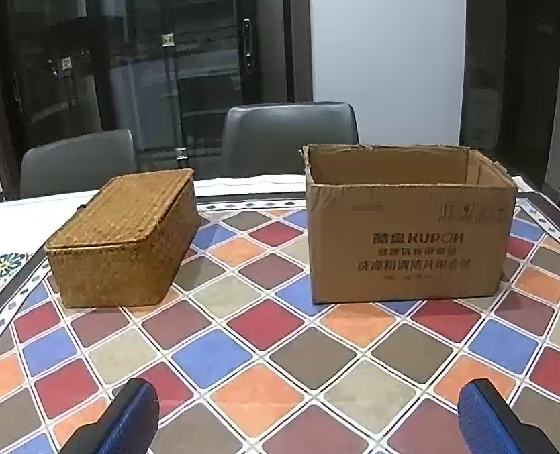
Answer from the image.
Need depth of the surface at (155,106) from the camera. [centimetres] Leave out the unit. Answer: 171.2
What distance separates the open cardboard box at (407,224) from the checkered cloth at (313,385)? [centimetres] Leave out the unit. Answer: 19.1
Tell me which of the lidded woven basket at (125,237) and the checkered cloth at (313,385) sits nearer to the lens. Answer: checkered cloth
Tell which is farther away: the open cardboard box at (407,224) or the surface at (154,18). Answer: surface at (154,18)
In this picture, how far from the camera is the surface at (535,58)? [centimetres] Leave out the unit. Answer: 260.3
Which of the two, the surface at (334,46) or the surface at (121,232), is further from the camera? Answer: surface at (334,46)
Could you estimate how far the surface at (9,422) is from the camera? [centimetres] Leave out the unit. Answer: 32.8
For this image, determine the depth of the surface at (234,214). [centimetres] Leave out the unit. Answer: 72.6
